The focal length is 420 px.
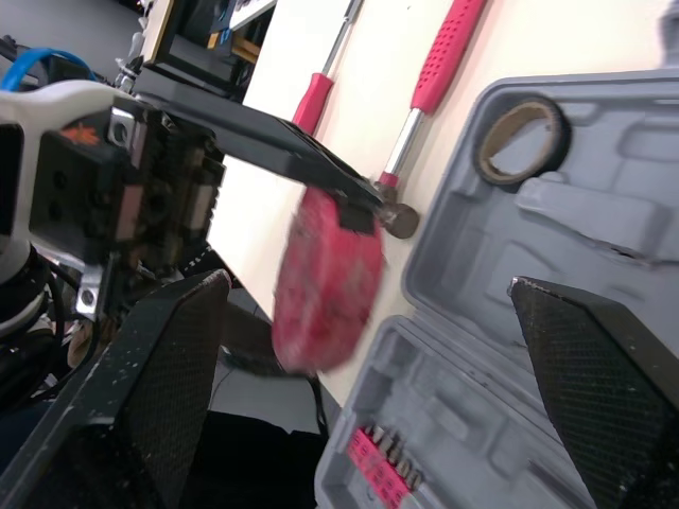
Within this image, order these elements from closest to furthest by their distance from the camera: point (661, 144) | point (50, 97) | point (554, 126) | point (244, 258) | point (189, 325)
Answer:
point (189, 325), point (50, 97), point (661, 144), point (554, 126), point (244, 258)

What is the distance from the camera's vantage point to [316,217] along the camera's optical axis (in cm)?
12.4

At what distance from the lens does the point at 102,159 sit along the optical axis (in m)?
0.117

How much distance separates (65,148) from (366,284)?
0.315 ft

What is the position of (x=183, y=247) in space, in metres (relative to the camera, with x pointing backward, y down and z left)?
(-0.165, -0.004, 0.063)

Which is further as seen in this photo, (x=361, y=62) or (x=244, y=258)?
(x=244, y=258)

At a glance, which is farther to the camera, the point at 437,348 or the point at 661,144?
the point at 437,348

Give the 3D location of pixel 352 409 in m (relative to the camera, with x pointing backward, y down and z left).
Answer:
(-0.232, 0.085, -0.006)

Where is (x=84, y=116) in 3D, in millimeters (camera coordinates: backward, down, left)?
(-128, -44, 80)

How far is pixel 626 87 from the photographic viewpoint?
0.152m

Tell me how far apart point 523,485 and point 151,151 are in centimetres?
17.4

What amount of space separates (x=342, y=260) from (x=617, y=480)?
7.5 centimetres

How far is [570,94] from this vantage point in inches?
6.68

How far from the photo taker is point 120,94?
0.424ft

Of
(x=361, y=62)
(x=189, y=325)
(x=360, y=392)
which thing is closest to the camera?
(x=189, y=325)

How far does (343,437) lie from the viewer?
0.234 meters

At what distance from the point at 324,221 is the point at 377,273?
0.070 feet

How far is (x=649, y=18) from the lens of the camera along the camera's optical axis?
16.5 centimetres

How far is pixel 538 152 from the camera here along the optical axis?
183mm

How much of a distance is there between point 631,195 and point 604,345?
0.113 m

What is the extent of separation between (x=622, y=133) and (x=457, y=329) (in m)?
0.104

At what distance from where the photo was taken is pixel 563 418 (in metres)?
0.079
